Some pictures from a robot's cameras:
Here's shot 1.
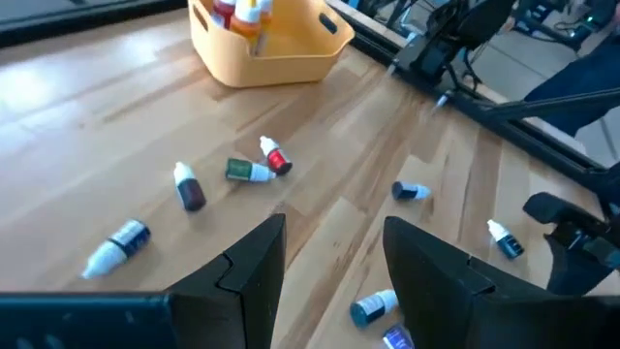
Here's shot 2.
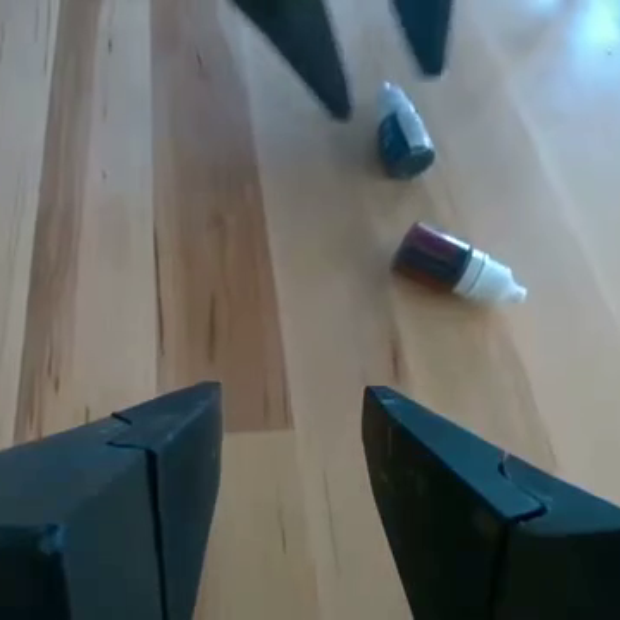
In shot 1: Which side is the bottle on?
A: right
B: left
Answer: B
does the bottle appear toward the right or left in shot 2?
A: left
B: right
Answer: B
